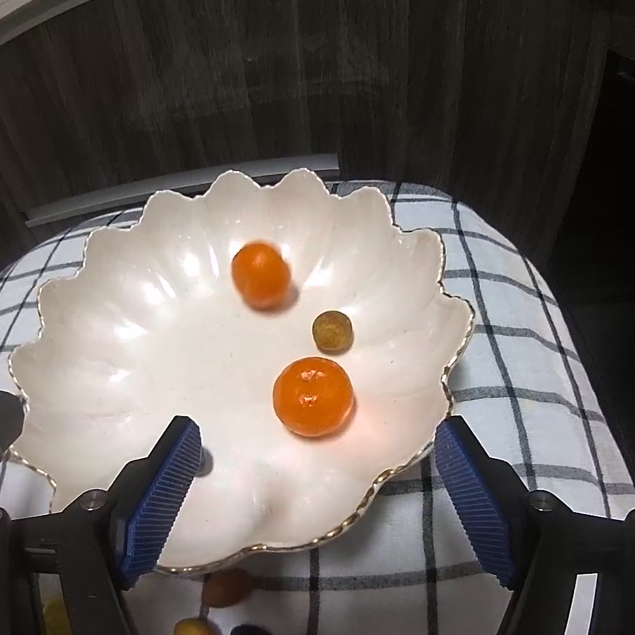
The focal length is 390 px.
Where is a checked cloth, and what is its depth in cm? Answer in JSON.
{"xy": [503, 385], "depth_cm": 23.1}
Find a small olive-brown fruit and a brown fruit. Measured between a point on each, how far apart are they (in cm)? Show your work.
Small olive-brown fruit: pixel (333, 331), depth ≈ 24.7 cm
Brown fruit: pixel (226, 587), depth ≈ 16.1 cm
Gap in the image plane ≈ 14.0 cm
Depth gap = 24.7 − 16.1 = 8.6 cm
Straight-line distance = √(gap in the image plane² + depth gap²) = √(14.0² + 8.6²) = 16.4 cm
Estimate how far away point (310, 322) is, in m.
0.280
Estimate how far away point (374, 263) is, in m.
0.271
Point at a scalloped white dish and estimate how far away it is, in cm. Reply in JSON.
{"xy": [109, 360], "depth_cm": 26.2}
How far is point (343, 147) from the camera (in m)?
0.543
